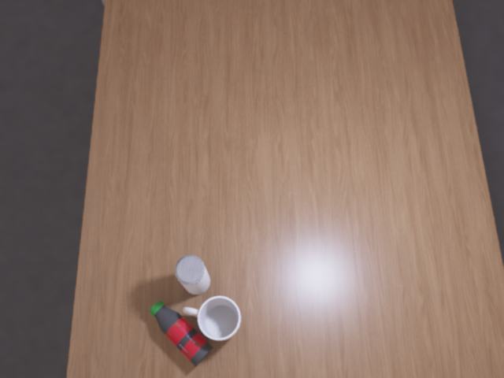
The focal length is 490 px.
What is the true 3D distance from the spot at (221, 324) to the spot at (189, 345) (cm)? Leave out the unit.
8.3

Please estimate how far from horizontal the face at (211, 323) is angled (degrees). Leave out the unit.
0

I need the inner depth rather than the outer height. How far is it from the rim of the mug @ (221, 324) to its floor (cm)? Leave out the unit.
7.8

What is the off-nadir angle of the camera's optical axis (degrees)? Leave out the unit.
20

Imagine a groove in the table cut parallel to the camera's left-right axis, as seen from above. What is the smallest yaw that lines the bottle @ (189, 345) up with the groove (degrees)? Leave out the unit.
43

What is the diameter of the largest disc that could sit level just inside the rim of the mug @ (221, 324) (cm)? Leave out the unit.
7.2

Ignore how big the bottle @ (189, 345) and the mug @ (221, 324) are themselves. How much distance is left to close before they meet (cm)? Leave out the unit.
0.9

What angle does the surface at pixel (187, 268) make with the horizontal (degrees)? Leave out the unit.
0

